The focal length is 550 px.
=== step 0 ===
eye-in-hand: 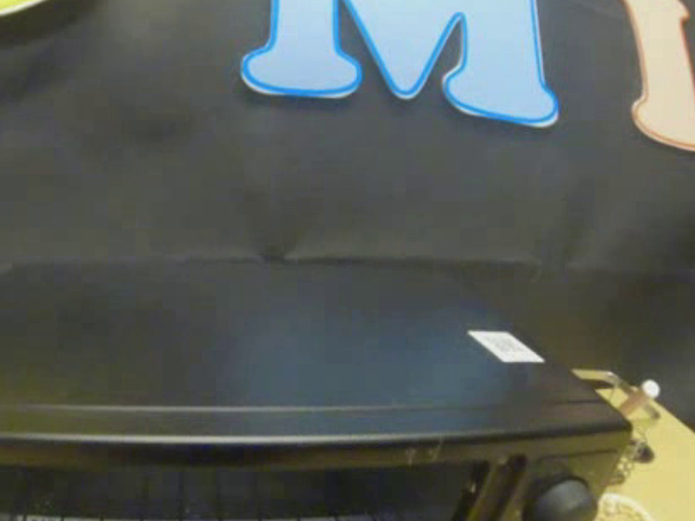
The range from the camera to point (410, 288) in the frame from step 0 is 38 cm.
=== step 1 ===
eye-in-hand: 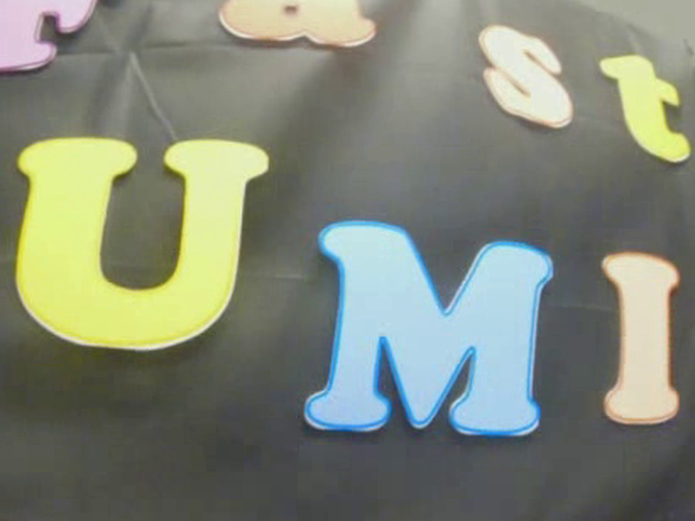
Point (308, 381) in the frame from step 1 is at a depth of 70 cm.
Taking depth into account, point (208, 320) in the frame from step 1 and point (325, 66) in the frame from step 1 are 51 cm apart.
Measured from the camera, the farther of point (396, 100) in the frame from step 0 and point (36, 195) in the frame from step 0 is point (396, 100) in the frame from step 0.
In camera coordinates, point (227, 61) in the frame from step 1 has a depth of 81 cm.
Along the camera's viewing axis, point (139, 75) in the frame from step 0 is 44 cm out.
